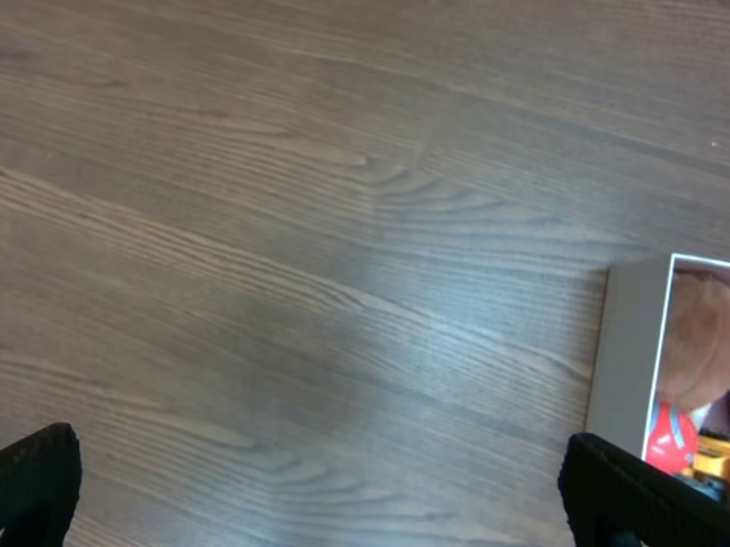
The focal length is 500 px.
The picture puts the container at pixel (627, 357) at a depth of 40.5cm.
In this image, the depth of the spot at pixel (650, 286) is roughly 39.6cm.
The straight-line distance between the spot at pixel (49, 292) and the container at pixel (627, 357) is 51.6cm.
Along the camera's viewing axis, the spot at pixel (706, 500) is 7.1cm out.
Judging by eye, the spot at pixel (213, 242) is 46.0cm from the camera.
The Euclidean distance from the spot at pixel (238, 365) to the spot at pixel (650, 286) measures 34.8cm.
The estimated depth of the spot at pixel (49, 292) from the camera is 45.2cm.
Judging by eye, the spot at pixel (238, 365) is 44.9cm from the camera.
